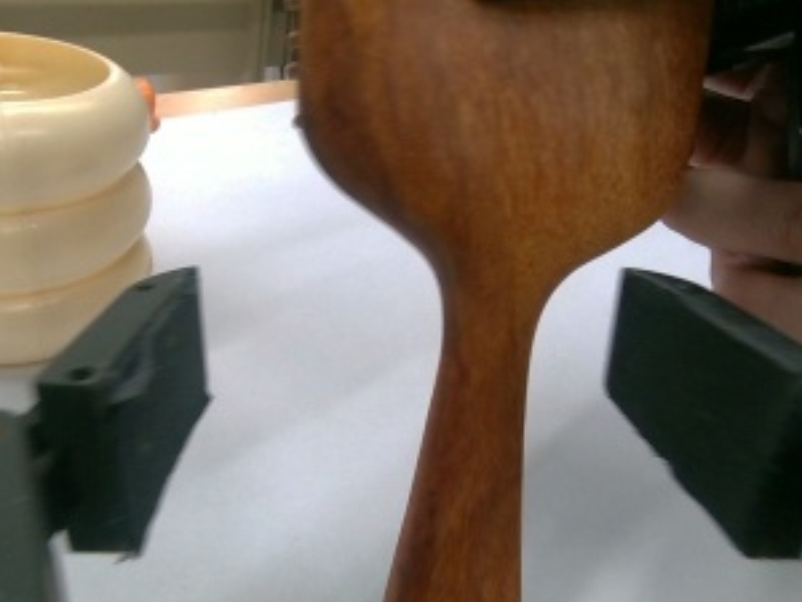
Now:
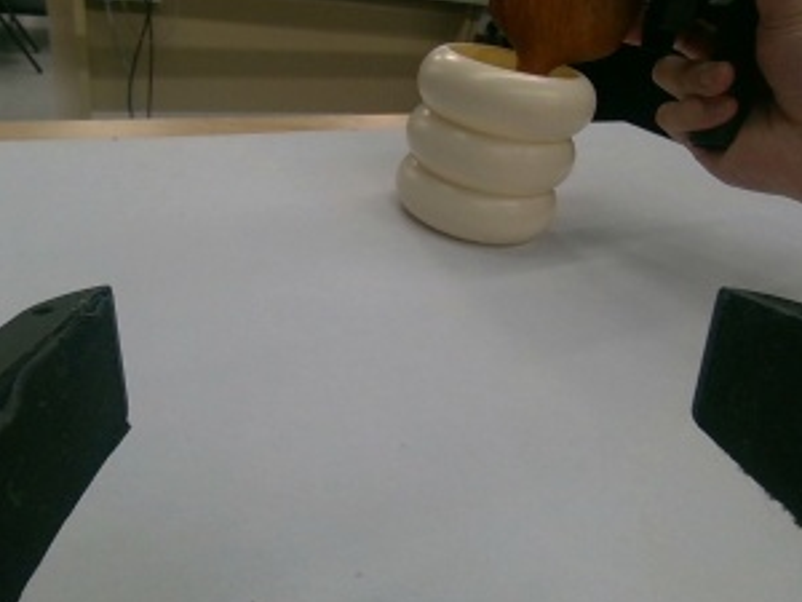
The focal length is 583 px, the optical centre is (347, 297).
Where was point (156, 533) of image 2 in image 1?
out of view
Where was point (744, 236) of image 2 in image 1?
hidden
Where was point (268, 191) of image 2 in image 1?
out of view
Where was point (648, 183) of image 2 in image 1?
hidden
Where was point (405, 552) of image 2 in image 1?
out of view
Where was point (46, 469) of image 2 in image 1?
on the gripper
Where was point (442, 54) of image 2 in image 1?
out of view
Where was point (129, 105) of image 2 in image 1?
out of view
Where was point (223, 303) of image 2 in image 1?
out of view
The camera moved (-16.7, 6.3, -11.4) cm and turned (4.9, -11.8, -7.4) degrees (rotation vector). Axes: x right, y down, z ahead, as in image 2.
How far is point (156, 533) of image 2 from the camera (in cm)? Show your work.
Same point in image 1: out of view, so can't triangulate
Depth ~ 16.7 cm
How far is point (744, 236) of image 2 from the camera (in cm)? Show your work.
Same point in image 1: hidden, so can't triangulate
Depth ~ 44.8 cm
